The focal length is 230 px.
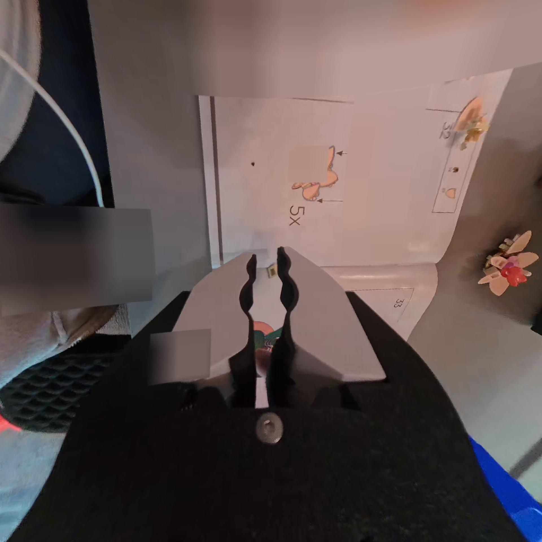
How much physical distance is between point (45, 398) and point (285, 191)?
312 millimetres

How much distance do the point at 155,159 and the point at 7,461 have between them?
200.9cm

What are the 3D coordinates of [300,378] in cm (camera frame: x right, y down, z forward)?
(0.9, 3.4, 7.2)

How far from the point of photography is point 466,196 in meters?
0.163

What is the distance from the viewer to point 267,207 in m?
0.146

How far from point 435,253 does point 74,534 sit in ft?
0.731

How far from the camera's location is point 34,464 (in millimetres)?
1234

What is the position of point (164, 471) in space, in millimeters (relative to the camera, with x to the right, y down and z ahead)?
(-20, 38, 43)

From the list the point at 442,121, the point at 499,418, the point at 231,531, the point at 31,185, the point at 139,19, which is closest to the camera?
the point at 231,531

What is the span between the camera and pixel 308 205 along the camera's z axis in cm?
14.9

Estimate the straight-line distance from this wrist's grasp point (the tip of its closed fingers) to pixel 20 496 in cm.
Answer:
229.8

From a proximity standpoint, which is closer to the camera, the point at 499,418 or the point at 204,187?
the point at 204,187

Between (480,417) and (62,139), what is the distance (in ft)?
1.735

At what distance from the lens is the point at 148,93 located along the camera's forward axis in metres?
0.114

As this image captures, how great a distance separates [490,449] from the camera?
1.138 feet

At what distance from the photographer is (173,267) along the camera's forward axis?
15.5 centimetres

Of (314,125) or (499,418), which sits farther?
(499,418)

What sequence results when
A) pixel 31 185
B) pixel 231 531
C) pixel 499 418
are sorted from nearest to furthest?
pixel 231 531 < pixel 31 185 < pixel 499 418

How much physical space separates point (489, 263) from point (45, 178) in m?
0.350

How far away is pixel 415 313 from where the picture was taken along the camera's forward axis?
20.0cm

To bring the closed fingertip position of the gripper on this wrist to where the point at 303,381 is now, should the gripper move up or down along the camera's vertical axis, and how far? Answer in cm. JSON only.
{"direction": "down", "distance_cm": 4.5}

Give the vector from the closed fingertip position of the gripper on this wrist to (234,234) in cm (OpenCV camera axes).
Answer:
(-2.3, -1.4, 0.8)

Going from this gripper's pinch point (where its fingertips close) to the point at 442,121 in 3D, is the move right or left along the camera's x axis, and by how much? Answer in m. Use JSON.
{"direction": "right", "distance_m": 0.106}

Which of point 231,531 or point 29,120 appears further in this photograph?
point 29,120

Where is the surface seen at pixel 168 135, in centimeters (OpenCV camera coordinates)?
(-5.5, -7.3, 12.3)

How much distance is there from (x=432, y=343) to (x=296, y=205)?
200 millimetres

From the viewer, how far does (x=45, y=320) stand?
0.582 ft
